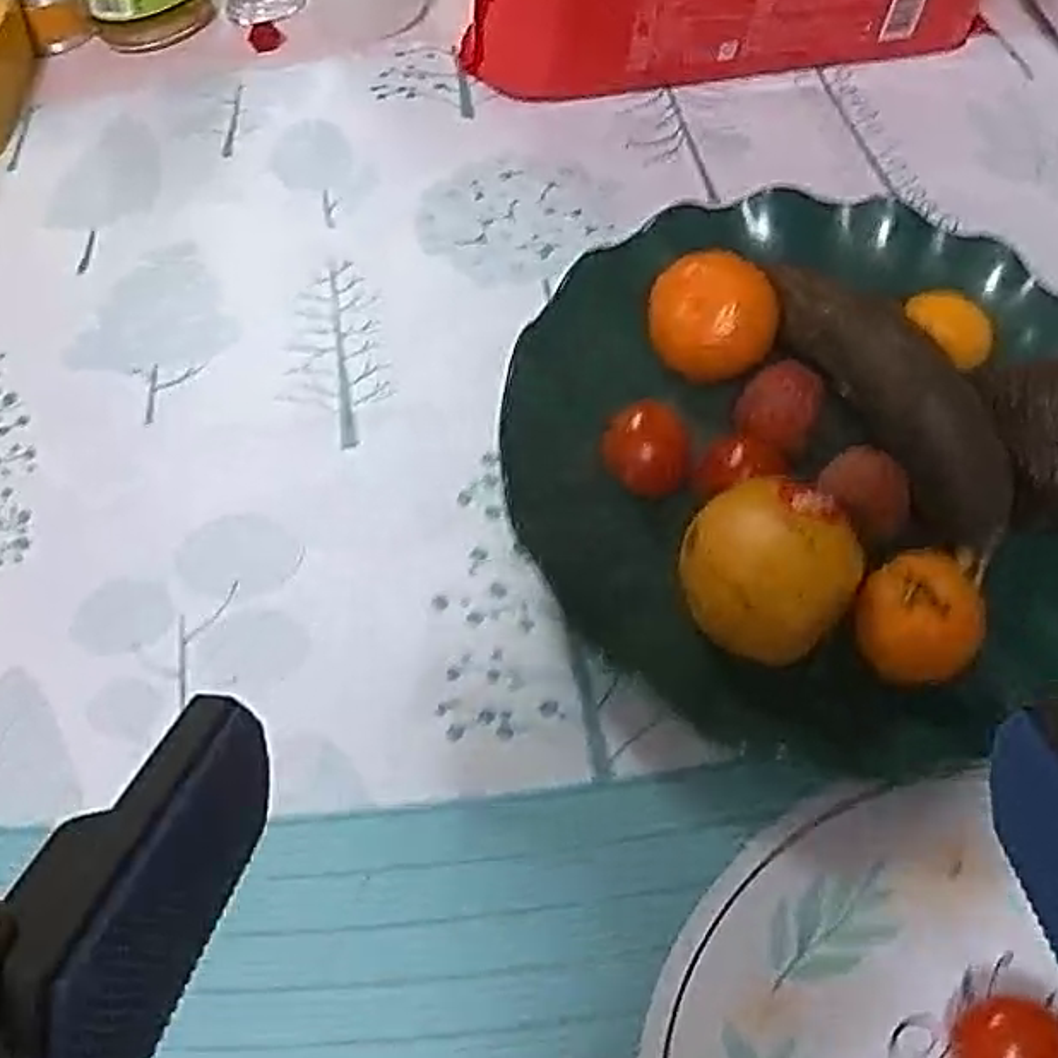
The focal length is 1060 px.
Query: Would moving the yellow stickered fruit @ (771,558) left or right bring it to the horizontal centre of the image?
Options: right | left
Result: left
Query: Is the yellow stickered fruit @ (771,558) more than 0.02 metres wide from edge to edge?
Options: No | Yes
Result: Yes
